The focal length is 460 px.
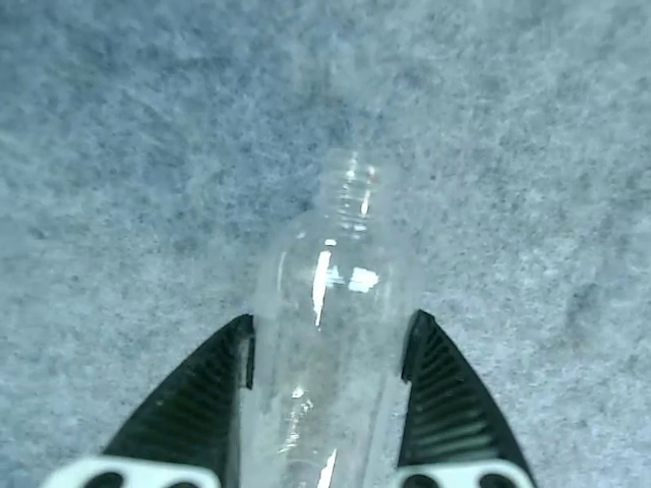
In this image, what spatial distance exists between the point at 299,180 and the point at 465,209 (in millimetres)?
49

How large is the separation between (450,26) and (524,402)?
0.126m

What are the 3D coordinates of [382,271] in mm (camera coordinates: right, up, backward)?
(13, -8, -134)

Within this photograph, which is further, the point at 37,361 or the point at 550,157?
the point at 37,361

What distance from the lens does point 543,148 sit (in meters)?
0.127

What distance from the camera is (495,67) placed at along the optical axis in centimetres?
11.9

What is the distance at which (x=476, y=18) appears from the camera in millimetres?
115

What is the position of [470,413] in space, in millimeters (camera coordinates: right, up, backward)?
(26, -33, -89)

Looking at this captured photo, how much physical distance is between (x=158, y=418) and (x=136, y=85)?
0.278 feet

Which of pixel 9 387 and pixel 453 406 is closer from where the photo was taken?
pixel 453 406

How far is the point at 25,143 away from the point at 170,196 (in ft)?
0.134

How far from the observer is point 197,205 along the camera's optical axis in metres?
0.134

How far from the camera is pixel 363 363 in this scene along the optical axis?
5.75 inches

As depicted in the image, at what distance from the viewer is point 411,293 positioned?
5.50 inches

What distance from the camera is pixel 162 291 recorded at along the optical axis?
0.477 ft

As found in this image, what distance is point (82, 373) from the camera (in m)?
0.159

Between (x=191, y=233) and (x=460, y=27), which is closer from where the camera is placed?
(x=460, y=27)
